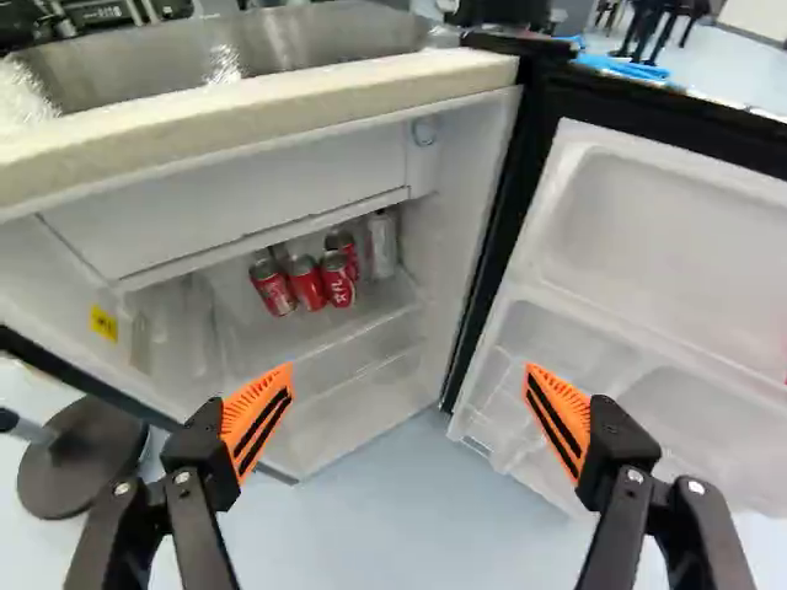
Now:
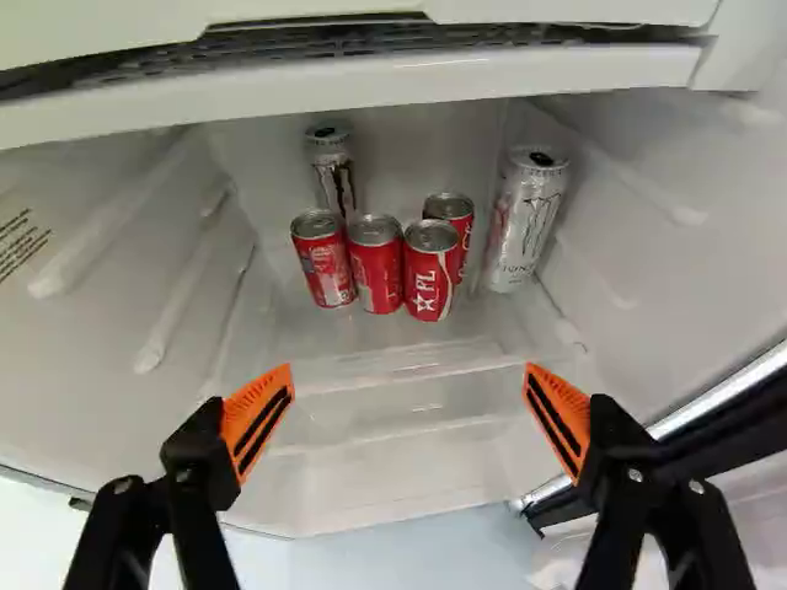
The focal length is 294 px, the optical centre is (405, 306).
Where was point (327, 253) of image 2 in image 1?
[276, 284]
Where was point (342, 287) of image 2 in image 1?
[288, 301]
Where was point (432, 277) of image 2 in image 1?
[340, 282]
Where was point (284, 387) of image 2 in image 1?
on the gripper
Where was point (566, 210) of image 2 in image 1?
[400, 228]
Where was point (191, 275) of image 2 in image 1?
[193, 319]
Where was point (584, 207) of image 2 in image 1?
[407, 227]
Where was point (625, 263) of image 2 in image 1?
[428, 254]
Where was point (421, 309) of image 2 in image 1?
[339, 301]
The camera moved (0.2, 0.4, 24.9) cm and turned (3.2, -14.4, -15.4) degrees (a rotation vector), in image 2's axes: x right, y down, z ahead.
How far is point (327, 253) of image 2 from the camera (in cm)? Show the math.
In image 1: (276, 284)
Lens distortion: small
Corrected for the turn = (276, 284) rotated by (-3.2, 14.4, 15.4) degrees = (364, 280)
Disparity in x = 364 - 327 = 37 px
Pixels from centre = 364 - 405 = -41 px
Depth = (focal length · move right - pixels from centre · move ahead) / disparity = (294 · 0.2 - (-41) · 24.9) / 37 = (58.8 - (-1020.9)) / 37 = 1079.7 / 37 = 29.2 cm
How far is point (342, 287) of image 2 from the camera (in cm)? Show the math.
In image 1: (288, 301)
Lens distortion: small
Corrected for the turn = (288, 301) rotated by (-3.2, 14.4, 15.4) degrees = (370, 298)
Disparity in x = 370 - 342 = 28 px
Pixels from centre = 370 - 405 = -35 px
Depth = (focal length · move right - pixels from centre · move ahead) / disparity = (294 · 0.2 - (-35) · 24.9) / 28 = (58.8 - (-871.5)) / 28 = 930.3 / 28 = 33.2 cm
